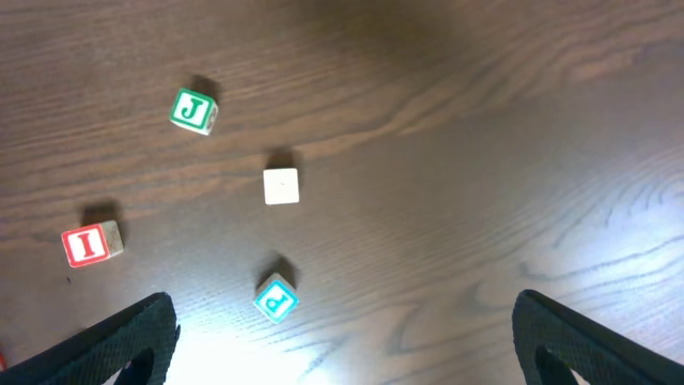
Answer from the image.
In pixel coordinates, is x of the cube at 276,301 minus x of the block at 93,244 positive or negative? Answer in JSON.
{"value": "positive"}
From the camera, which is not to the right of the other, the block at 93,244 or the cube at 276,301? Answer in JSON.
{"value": "the block"}
